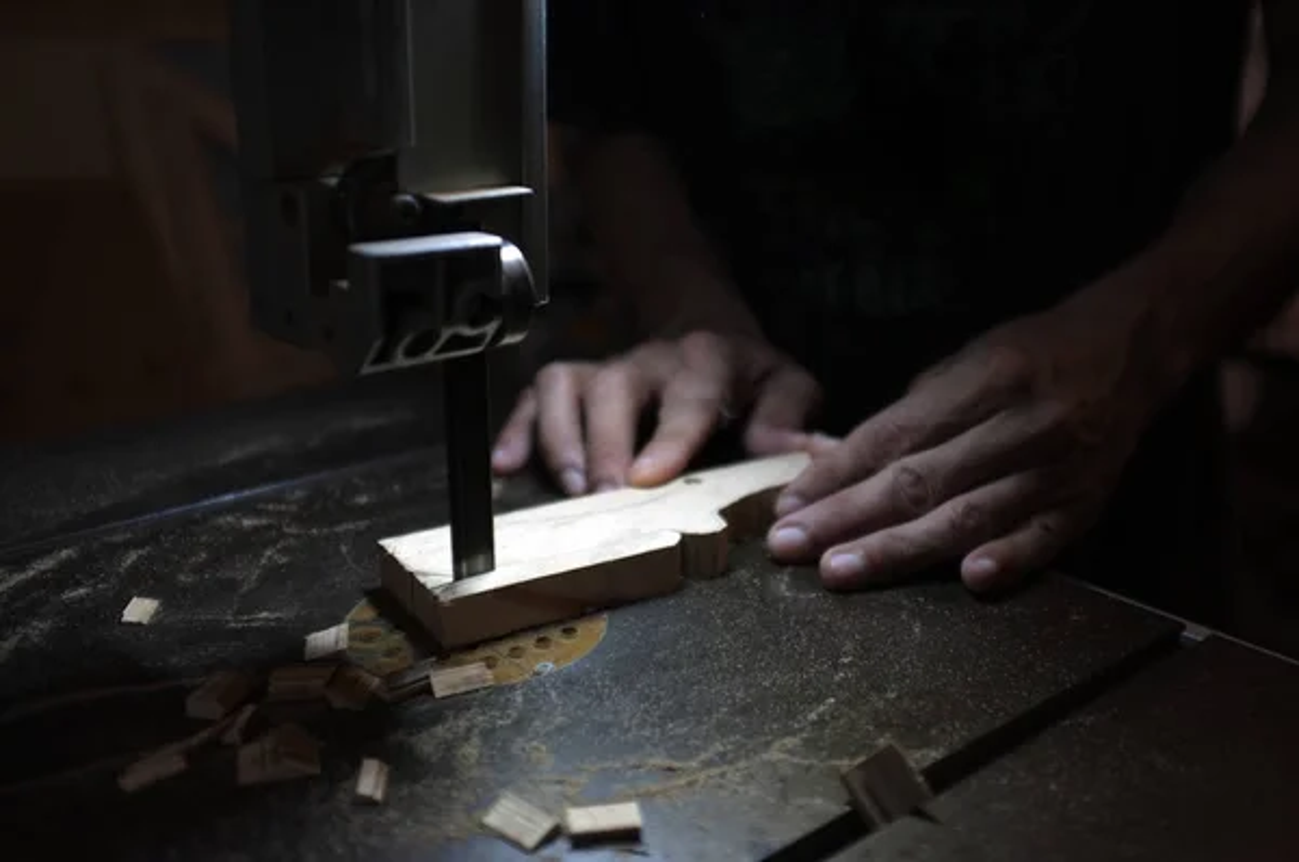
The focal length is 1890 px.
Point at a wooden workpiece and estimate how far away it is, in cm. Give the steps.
Location: (587, 553)
Endpoints: (401, 605), (804, 466)
Size in pixels = √((804 − 401)² + (605 − 466)²) = 426 px
Physical size ≈ 18.0 cm
Distance = focal length × physical size / size in pixels = 1890 × 18.0 / 426 = 79.9 cm
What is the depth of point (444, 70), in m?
0.683
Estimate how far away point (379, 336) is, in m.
0.667
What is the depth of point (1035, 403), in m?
0.858
